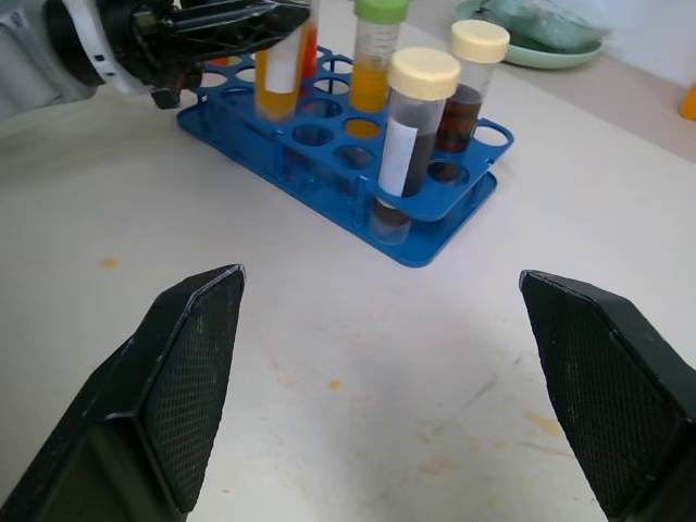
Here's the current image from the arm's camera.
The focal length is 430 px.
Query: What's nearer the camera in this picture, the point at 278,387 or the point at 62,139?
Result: point at 278,387
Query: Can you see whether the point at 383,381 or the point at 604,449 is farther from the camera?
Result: point at 383,381
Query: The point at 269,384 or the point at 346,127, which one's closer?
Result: point at 269,384
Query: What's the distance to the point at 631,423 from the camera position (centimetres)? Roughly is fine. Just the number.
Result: 6
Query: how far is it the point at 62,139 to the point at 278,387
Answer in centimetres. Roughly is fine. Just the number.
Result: 26
